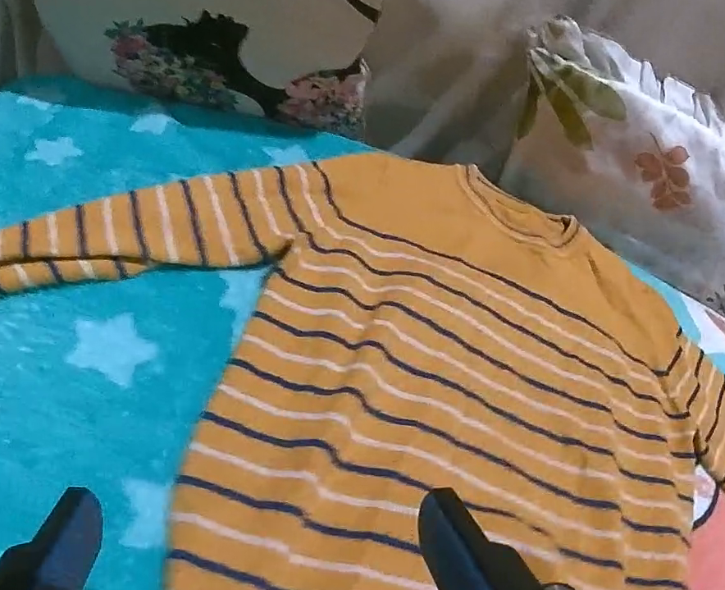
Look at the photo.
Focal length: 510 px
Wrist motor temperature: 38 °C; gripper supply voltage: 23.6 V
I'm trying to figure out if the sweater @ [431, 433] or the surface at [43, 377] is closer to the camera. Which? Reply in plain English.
Going with the surface at [43, 377].
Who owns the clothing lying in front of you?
I can't tell from the photo who owns it.
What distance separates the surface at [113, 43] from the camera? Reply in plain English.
Somewhere near 406 mm.
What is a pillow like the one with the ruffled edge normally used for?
Resting your head on.
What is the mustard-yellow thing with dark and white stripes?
It is a long-sleeved striped sweater.
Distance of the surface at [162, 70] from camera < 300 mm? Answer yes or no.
no
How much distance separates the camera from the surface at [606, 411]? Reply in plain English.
366 mm or so.
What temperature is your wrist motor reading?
38 °C
